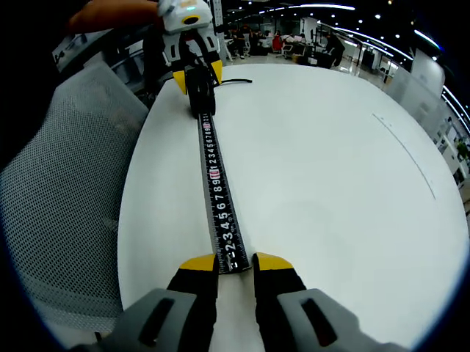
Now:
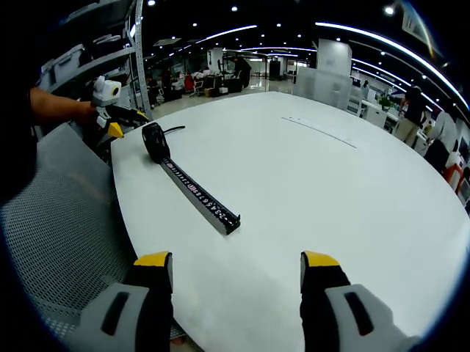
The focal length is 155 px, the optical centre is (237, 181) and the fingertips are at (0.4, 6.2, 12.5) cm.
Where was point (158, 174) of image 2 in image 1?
[190, 135]
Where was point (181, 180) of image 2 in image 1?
[206, 154]
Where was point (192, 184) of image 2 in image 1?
[218, 166]
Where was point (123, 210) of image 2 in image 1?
[129, 174]
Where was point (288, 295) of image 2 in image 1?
out of view
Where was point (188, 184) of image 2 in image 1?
[212, 165]
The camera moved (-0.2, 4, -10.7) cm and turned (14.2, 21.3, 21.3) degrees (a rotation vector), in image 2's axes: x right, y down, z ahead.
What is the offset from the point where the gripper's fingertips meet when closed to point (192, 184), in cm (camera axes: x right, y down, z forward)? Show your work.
Same point in image 1: (218, 166)
Lens distortion: small
Without the rotation = (218, 166) rotated by (-14.2, -21.3, -21.3) degrees = (157, 226)
Parallax in y = 226 - 184 = 42 px
Pixels from centre = 226 - 181 = 45 px
Depth = (focal length * move down - pixels from centre * move ahead) / parallax = (155 * 4 - 45 * (-10.7)) / 42 = (620 - (-481.5)) / 42 = 1101.5 / 42 = 26.2 cm
Right of the camera ~ -7.8 cm
Down from the camera ~ 0.5 cm
Offset = (right, down, depth) - fingertips = (-7.8, 0.5, 26.2) - (0.4, 6.2, 12.5) = (-8.2, -5.7, 13.7) cm
Between the fingers? no
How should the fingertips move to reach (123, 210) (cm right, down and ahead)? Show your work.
Same point in image 1: (129, 174)
Lens distortion: significant, but it mostly cancels in the depth
Without the rotation = (129, 174) rotated by (-14.2, -21.3, -21.3) degrees = (10, 297)
Parallax in x = 10 - 123 = -113 px
Pixels from centre = 10 - 237 = -227 px
Depth = (focal length * move right - pixels from centre * move ahead) / parallax = (155 * (-0.2) - (-227) * (-10.7)) / (-113) = (-31 - 2428.9) / (-113) = -2459.9 / (-113) = 21.8 cm
Right of the camera ~ -20.2 cm
Down from the camera ~ 5.3 cm
Offset = (right, down, depth) - fingertips = (-20.2, 5.3, 21.8) - (0.4, 6.2, 12.5) = (-20.6, -0.9, 9.3) cm
Between the fingers? no
